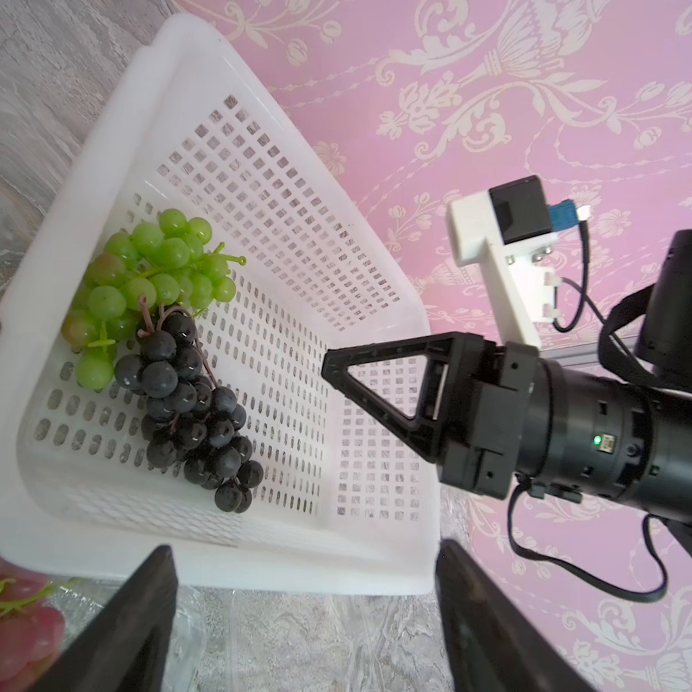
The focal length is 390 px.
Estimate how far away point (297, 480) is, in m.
0.365
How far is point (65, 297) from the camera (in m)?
0.132
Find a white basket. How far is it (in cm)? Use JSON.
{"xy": [195, 142], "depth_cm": 26.3}
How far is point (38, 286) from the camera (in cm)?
12.5
